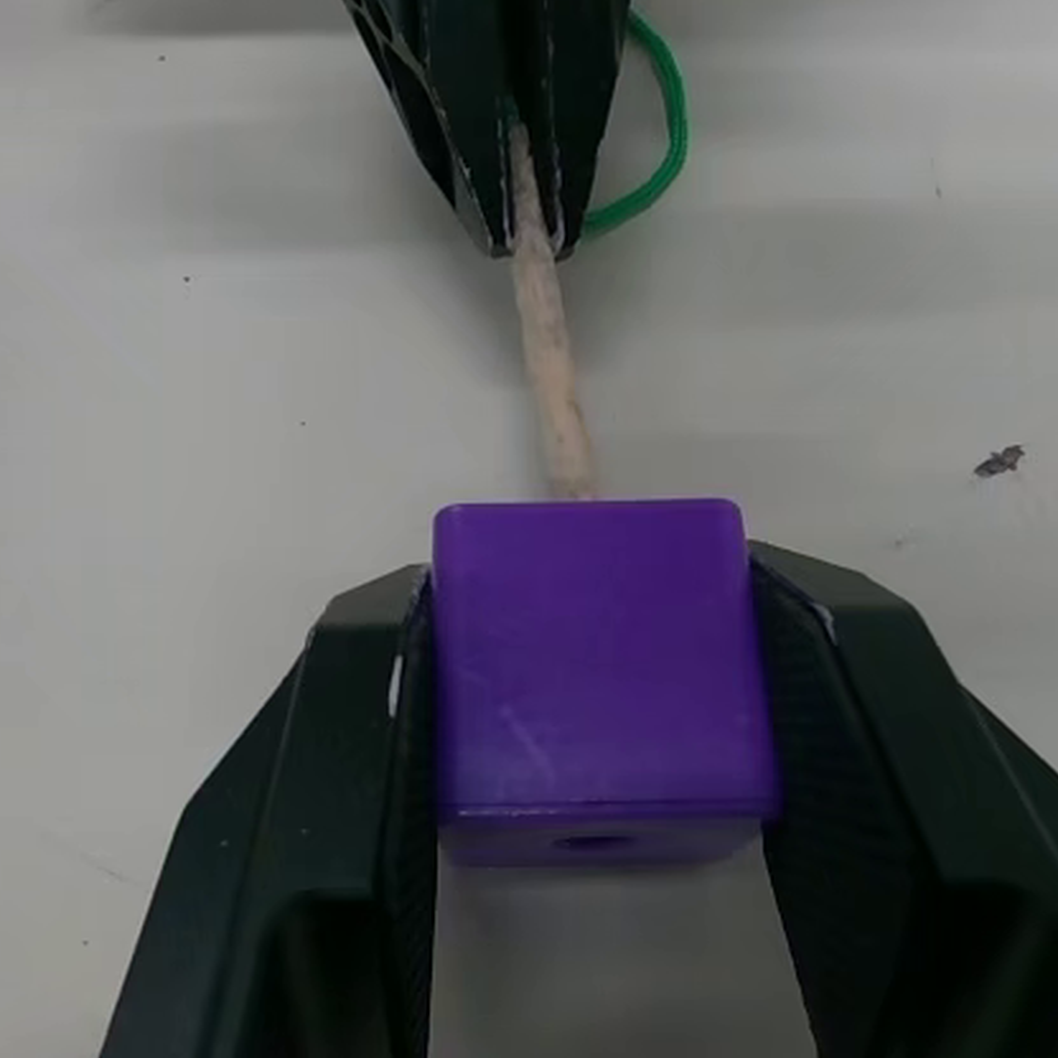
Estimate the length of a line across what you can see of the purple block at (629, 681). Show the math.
Physical size ≈ 2.6 cm
Opposite edges: (438, 686), (761, 678)
Size in pixels = sqrt((761 - 438)^2 + (686 - 678)^2) = 323 px
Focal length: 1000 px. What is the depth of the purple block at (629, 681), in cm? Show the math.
Depth = focal length * physical size / size in pixels = 1000 * 2.6 / 323 = 8.0 cm
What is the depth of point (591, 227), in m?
0.134
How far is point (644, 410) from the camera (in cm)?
12.1
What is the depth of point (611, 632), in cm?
8.3
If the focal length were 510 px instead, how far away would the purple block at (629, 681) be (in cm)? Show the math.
Depth = focal length * physical size / size in pixels = 510 * 2.6 / 323 = 4.1 cm
